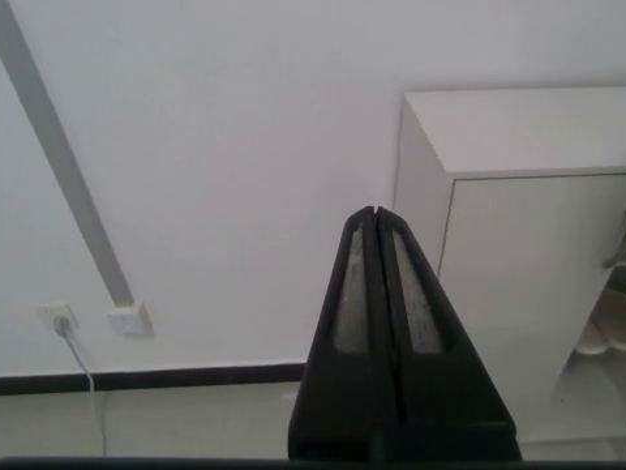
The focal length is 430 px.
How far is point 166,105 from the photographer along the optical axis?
813 millimetres

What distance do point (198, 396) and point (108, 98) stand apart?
2.876ft

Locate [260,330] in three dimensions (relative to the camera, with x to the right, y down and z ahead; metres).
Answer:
(-0.143, 0.263, 1.184)

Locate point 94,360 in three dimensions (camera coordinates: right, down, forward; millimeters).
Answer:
(-623, 361, 1260)

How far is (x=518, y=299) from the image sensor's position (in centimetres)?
66.3

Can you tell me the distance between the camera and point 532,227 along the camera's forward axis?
1.880ft

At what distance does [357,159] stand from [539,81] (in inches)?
14.63

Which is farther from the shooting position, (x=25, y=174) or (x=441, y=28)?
(x=25, y=174)

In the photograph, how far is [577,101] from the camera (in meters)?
0.72

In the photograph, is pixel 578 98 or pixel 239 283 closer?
pixel 578 98

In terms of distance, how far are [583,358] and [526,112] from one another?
802mm

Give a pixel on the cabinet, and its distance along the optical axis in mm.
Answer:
(551, 131), 615 mm

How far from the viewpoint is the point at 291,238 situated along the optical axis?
99.3 cm

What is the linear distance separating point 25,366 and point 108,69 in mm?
954

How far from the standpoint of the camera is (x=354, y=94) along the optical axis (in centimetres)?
79.7

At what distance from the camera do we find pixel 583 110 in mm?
681

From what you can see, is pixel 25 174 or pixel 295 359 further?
pixel 295 359

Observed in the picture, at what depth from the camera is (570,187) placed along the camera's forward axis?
0.54 meters
